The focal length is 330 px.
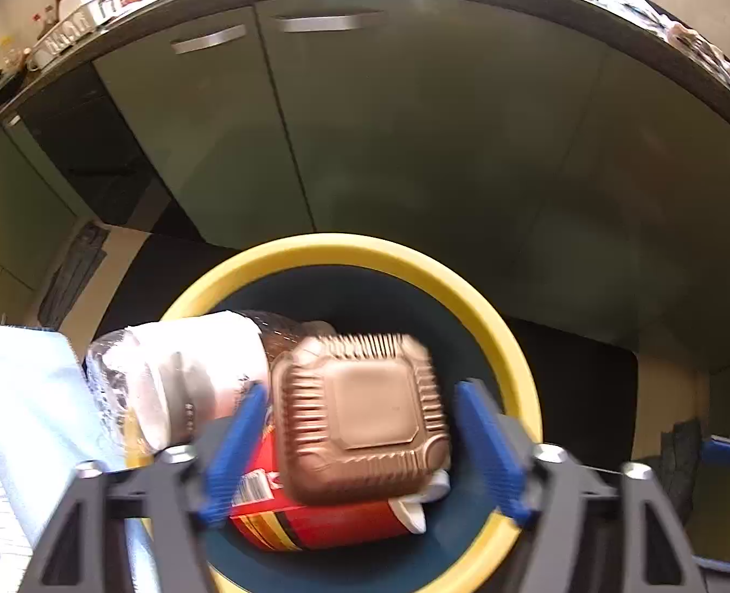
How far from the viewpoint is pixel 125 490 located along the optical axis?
5.5 cm

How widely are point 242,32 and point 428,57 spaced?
0.236 m

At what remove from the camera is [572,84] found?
25.3 centimetres

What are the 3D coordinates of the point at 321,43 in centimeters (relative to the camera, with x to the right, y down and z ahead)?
(-5.0, -29.9, 30.8)

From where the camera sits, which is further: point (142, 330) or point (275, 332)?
point (275, 332)

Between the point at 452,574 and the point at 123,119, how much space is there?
0.835 metres

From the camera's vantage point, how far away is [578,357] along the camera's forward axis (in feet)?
2.533

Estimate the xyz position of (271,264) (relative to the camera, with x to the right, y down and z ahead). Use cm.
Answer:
(-5.7, -2.0, 19.7)

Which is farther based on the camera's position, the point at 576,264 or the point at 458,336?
the point at 576,264

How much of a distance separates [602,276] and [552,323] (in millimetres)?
250

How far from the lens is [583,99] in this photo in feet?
0.853

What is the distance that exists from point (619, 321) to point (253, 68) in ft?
2.833

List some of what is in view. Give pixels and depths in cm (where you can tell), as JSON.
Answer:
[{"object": "clear plastic bottle", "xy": [177, 369]}, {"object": "red paper cup", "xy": [319, 525], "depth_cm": 14.4}, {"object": "brown square plastic tray", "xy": [362, 416]}]

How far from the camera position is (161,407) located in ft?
0.408

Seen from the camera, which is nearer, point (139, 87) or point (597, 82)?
point (597, 82)

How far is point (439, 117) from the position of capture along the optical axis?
365 millimetres

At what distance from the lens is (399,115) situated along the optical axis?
1.248ft

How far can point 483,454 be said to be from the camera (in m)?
0.089
